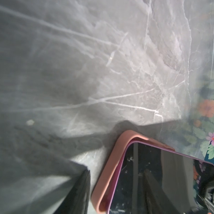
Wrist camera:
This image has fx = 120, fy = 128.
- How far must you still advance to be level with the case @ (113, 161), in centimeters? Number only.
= 0.9
